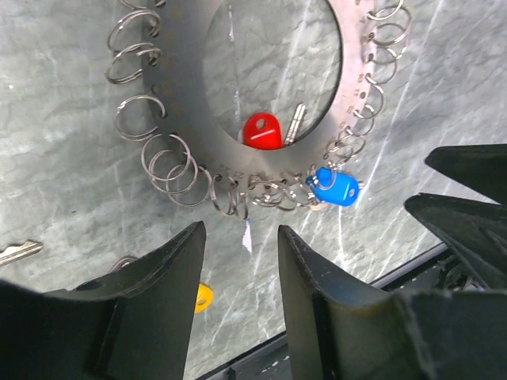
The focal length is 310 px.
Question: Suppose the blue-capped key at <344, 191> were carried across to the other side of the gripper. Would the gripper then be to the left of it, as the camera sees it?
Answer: no

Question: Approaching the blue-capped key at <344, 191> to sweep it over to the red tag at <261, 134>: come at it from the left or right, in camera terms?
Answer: right

